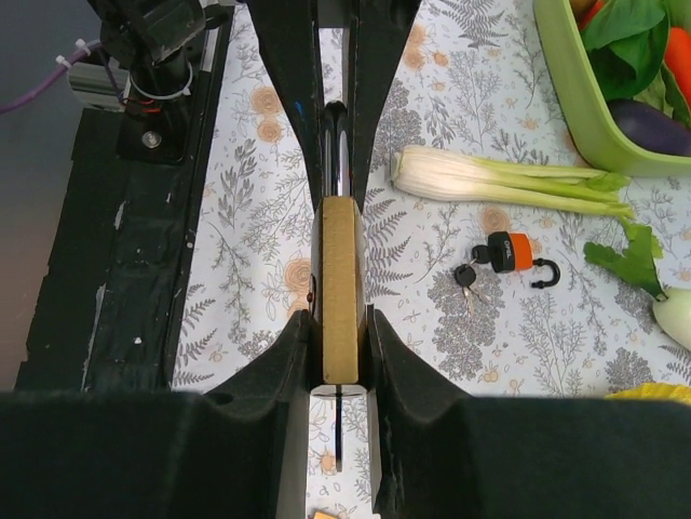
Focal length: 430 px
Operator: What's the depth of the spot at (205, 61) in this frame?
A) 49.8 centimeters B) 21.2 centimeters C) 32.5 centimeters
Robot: A
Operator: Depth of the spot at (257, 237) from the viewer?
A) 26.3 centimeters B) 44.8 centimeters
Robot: B
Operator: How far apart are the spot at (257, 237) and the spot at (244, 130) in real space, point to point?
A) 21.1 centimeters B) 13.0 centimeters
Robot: B
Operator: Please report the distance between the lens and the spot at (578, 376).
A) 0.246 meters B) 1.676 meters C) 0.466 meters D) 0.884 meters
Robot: C
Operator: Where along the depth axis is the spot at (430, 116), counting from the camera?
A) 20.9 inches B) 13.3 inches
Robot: A
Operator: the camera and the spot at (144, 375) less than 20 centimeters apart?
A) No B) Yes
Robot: A
